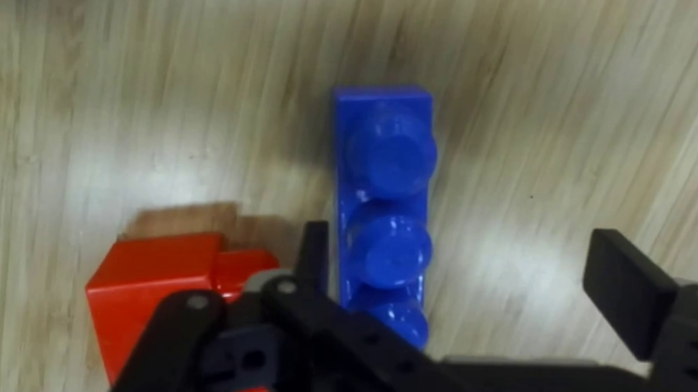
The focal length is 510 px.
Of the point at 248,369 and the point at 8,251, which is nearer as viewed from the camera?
the point at 248,369

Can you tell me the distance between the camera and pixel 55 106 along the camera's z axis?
17.1cm

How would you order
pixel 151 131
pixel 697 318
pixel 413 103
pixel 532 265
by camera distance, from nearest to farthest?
pixel 697 318 → pixel 413 103 → pixel 151 131 → pixel 532 265

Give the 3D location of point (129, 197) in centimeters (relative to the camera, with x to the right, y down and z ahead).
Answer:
(-7.7, 0.0, 18.5)

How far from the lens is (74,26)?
0.162 meters

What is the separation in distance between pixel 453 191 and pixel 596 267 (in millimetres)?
60

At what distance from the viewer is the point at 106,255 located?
17.9 cm

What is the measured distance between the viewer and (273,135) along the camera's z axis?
18.1 centimetres

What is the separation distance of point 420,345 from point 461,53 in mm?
99

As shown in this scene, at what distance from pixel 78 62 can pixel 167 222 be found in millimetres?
61

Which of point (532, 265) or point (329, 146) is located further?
point (532, 265)

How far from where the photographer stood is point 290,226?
19.4cm

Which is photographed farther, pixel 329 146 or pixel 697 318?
pixel 329 146

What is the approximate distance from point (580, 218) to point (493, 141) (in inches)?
2.05

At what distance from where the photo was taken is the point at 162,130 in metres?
0.177

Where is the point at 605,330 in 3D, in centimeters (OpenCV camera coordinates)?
(11.5, 6.0, 22.7)

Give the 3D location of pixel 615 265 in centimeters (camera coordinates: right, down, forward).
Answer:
(7.4, 1.9, 14.1)

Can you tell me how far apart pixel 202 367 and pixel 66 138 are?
0.116 m

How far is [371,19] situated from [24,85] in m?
0.113

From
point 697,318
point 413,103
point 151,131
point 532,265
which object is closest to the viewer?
point 697,318

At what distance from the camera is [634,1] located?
6.84 inches

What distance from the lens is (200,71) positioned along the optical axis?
17.0 centimetres

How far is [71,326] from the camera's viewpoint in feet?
0.665
